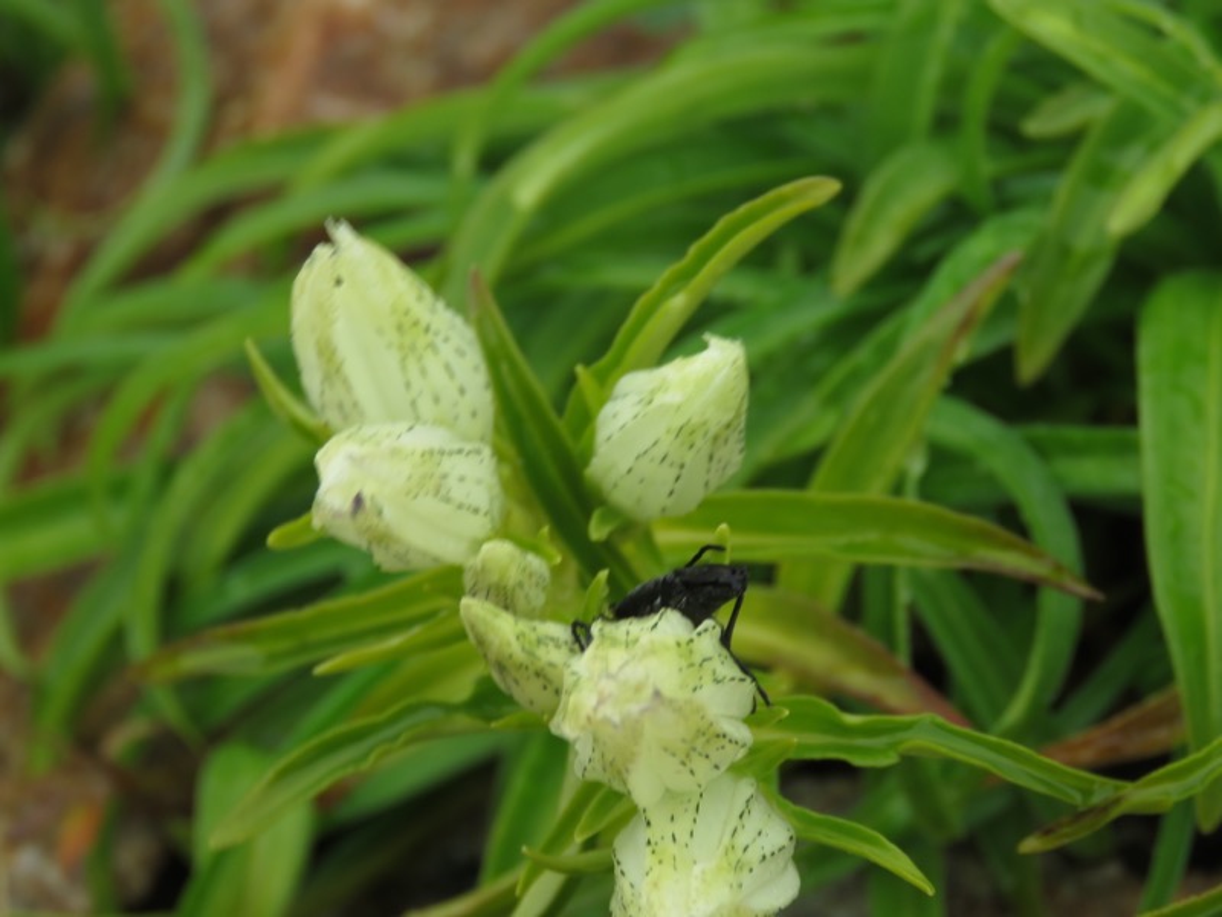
What's the distance between the white flower bud located at x=384, y=343 and the fly on flower located at x=686, y=601?
3.4 centimetres.
Is the fly on flower located at x=686, y=601 located more distant from the camera compared to the green leaf located at x=862, y=535?
Nope.
please estimate depth for the white flower bud located at x=384, y=343
21.6 centimetres.
